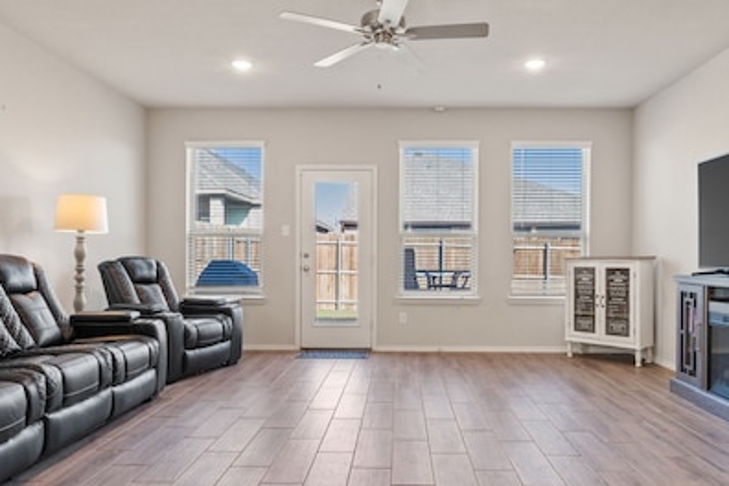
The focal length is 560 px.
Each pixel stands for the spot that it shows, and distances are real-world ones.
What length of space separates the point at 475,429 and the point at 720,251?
2.27 m

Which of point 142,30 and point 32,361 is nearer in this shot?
point 32,361

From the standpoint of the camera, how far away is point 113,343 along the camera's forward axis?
371cm

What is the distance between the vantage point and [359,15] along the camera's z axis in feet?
12.8

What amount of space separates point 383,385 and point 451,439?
1407 mm

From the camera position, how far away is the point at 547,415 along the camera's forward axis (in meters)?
3.63

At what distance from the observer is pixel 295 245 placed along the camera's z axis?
6382 mm

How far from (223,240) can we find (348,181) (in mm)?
1583

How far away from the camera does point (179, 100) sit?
20.4 feet

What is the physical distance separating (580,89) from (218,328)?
4152 mm

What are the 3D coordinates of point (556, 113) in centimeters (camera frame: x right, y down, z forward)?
(216, -144, 624)

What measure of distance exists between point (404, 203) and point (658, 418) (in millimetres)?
3546

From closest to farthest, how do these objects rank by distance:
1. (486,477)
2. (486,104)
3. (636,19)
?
(486,477)
(636,19)
(486,104)

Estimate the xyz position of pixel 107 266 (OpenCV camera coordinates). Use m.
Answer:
(-2.22, 0.21, 5.01)

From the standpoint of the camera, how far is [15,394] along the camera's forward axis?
256cm

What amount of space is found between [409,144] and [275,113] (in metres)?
1.55

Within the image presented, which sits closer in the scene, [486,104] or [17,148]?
[17,148]

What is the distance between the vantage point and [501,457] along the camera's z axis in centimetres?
285

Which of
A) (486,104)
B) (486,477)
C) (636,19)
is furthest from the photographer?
(486,104)

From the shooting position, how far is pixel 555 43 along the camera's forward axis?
4320 mm

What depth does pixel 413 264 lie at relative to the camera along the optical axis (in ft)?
20.8

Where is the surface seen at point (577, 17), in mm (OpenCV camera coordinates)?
(1462, -1538, 3847)

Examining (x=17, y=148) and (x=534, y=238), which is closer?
(x=17, y=148)
